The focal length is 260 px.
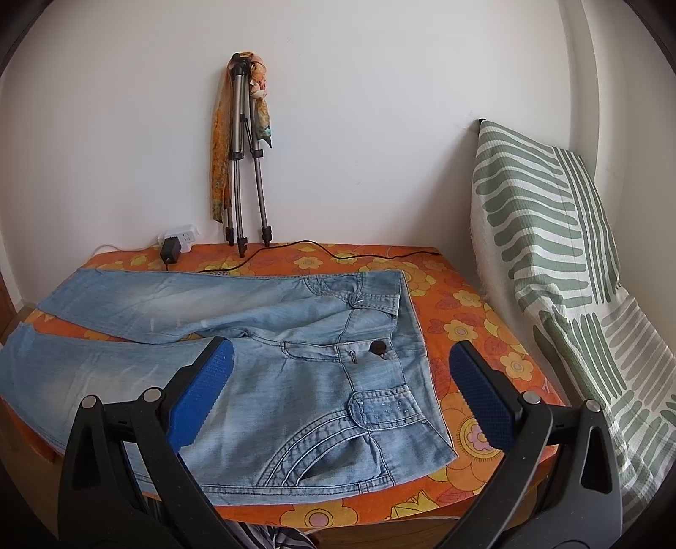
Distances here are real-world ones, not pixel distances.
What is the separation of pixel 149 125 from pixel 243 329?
0.634 metres

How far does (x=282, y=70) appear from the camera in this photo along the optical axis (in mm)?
492

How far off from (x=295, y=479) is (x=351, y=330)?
0.231m

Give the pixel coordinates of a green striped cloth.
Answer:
(562, 270)

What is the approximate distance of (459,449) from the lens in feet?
0.727

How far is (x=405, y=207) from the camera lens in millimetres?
698

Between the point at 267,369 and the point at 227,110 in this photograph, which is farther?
the point at 227,110

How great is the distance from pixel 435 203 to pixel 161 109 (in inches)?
32.59

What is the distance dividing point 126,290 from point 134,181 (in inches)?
13.96

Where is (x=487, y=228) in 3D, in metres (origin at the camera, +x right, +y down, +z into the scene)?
(0.353, -0.093, 0.546)

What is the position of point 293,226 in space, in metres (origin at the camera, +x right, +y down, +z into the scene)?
(-0.126, -0.111, 0.692)

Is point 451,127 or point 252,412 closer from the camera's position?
point 252,412

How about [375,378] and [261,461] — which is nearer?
[261,461]

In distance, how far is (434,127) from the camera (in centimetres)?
59.4

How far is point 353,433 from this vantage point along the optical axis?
227 millimetres

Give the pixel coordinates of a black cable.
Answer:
[339, 257]

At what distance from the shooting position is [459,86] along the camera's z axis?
1.757 feet

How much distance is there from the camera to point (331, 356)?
1.100ft

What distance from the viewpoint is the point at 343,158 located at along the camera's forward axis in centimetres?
62.0
